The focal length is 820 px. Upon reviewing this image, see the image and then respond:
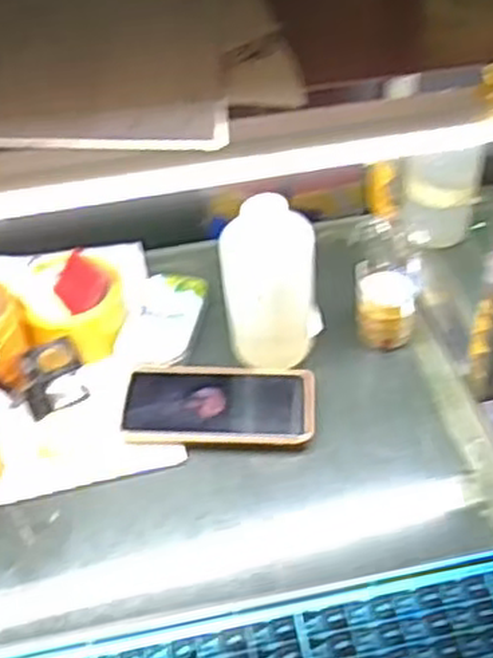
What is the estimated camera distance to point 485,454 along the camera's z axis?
2.289 feet

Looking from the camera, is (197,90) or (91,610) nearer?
(197,90)

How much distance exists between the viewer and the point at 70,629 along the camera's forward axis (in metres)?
0.595

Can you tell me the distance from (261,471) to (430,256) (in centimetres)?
33.8

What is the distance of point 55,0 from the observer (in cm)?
59.7

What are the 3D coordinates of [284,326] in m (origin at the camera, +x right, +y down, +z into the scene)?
(0.033, -0.003, 0.702)

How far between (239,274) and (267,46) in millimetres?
213

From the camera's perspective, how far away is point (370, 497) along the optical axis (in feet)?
2.184

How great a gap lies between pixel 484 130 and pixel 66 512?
1.442 ft

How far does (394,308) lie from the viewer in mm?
757

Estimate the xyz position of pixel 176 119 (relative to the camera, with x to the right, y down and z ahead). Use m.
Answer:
(-0.042, -0.124, 0.479)

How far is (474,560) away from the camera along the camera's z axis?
621 millimetres

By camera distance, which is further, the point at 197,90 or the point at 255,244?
the point at 255,244

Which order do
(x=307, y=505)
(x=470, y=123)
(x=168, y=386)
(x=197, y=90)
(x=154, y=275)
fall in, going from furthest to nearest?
(x=154, y=275), (x=168, y=386), (x=307, y=505), (x=470, y=123), (x=197, y=90)

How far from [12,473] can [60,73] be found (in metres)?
0.339

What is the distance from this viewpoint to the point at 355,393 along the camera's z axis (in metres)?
0.736

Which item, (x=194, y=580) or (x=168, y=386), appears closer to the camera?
(x=194, y=580)

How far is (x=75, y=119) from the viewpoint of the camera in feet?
1.605

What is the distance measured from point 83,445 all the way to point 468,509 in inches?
12.73

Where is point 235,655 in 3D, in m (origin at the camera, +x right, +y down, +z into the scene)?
(-0.007, 0.222, 0.576)

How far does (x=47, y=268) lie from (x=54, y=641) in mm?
344

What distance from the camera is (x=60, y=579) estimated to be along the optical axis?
62.8 centimetres

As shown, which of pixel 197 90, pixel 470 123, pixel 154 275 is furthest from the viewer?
pixel 154 275
